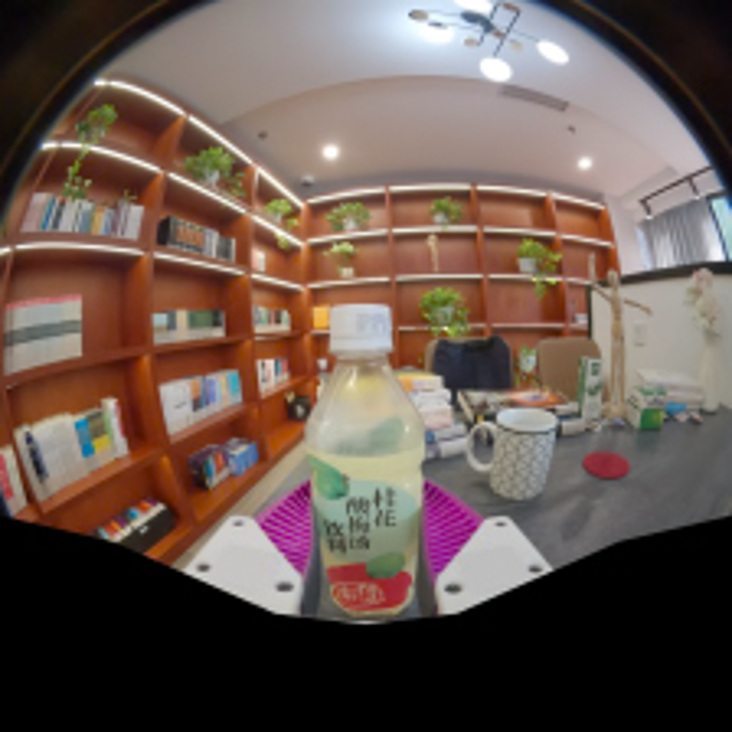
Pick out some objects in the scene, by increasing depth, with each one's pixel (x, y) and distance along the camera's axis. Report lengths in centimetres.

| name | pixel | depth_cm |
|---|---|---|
| white patterned mug | [524, 436] | 26.8 |
| green white box | [589, 370] | 45.9 |
| beige chair | [557, 361] | 100.9 |
| green potted plant | [214, 165] | 113.7 |
| wooden bookshelf | [230, 266] | 147.9 |
| green potted plant | [279, 207] | 201.5 |
| green potted plant | [537, 259] | 205.1 |
| green potted plant | [446, 210] | 219.1 |
| green potted plant | [446, 312] | 226.5 |
| green potted plant | [348, 217] | 234.5 |
| green potted plant | [344, 253] | 244.8 |

